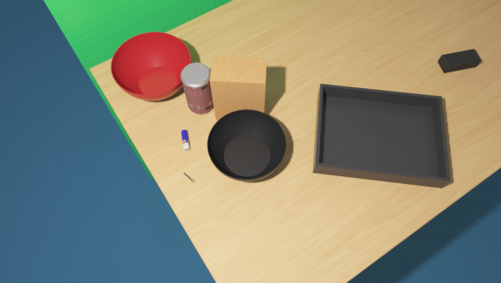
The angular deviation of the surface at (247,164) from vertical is 90 deg.
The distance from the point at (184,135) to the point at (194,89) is 11.6 centimetres.
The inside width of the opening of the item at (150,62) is 18.2 centimetres.
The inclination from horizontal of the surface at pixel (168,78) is 0 deg.
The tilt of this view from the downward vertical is 27 deg.
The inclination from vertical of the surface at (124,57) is 23 deg.
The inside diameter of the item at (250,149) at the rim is 16.7 centimetres.
